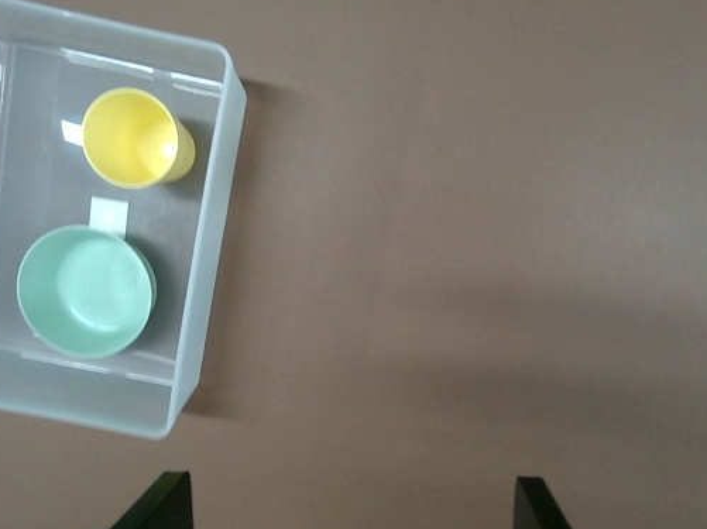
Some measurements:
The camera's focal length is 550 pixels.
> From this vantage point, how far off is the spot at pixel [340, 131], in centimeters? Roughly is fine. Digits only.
53
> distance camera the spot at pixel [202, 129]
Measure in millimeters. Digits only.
538
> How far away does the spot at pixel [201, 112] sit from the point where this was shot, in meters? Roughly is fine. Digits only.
0.54
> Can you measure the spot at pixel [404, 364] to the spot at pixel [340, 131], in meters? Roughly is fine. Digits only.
0.24
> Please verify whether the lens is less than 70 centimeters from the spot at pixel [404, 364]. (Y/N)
Y
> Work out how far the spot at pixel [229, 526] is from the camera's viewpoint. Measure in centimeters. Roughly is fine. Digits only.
57
